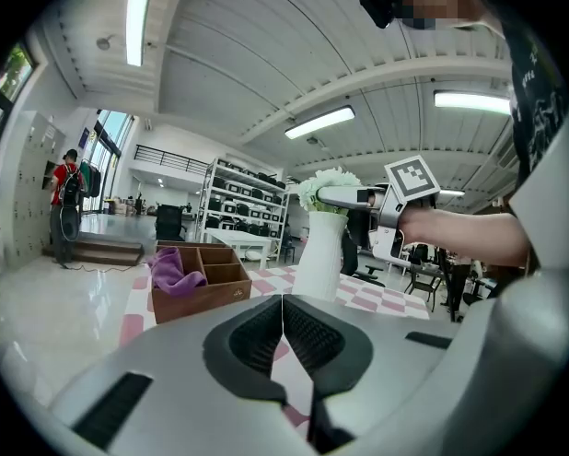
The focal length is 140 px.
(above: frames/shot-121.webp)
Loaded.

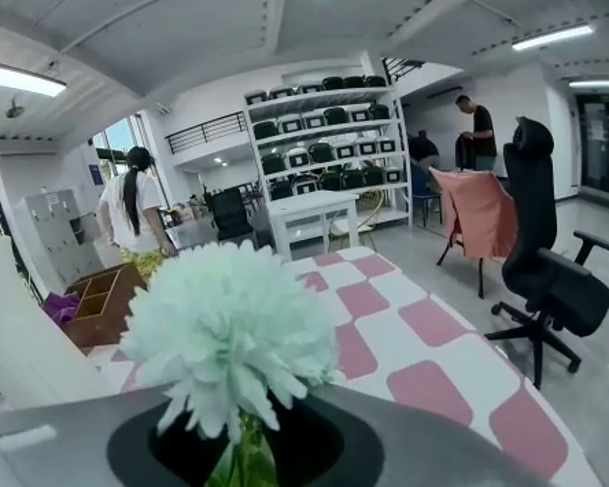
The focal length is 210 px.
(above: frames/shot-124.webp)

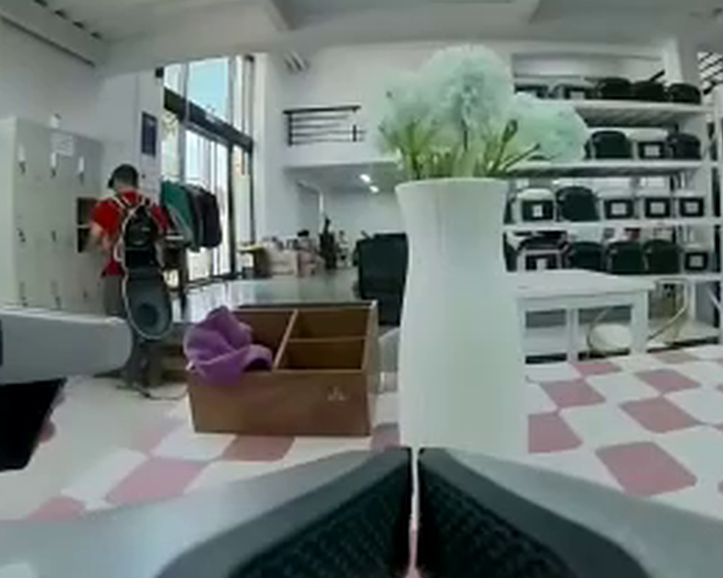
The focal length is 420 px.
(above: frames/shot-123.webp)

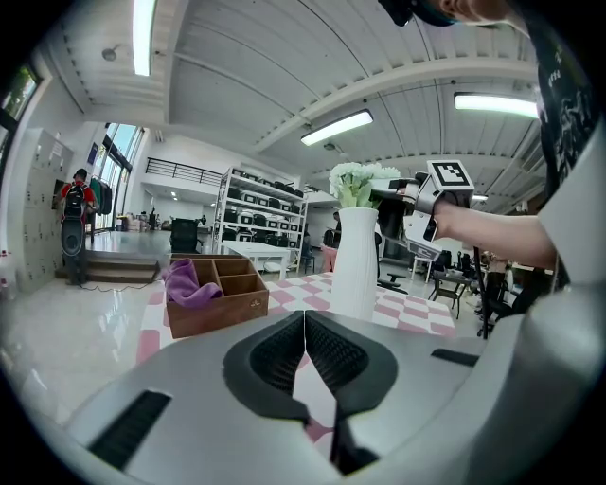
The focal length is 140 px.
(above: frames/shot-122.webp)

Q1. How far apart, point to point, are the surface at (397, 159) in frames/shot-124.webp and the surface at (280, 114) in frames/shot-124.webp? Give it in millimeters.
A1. Approx. 1790 millimeters

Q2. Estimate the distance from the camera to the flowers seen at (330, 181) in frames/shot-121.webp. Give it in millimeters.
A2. Approx. 225 millimeters

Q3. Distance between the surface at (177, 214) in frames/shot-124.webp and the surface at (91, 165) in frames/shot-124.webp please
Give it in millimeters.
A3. Approx. 2881 millimeters

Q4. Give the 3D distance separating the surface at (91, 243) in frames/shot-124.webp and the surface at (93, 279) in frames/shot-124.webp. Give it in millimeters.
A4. Approx. 3351 millimeters

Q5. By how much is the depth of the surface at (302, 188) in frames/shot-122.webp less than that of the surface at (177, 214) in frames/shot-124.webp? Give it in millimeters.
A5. 1487 millimeters

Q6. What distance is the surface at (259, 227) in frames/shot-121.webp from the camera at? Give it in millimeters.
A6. Approx. 3202 millimeters

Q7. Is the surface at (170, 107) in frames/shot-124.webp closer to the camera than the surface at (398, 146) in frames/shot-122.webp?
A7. No

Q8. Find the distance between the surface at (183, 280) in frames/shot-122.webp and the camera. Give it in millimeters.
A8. Approx. 182 millimeters

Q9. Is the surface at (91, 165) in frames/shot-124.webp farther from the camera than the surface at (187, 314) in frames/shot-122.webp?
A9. Yes

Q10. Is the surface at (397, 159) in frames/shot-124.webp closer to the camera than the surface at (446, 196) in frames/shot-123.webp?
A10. No

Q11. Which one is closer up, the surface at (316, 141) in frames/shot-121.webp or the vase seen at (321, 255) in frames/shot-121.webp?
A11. The vase seen at (321, 255) in frames/shot-121.webp

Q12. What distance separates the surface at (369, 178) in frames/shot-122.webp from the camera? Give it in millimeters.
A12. Approx. 241 millimeters

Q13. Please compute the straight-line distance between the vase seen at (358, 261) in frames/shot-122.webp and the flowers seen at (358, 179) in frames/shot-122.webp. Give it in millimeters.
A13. Approx. 151 millimeters

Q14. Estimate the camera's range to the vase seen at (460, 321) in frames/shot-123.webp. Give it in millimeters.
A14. Approx. 257 millimeters

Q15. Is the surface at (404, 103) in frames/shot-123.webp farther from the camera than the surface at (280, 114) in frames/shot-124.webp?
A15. No

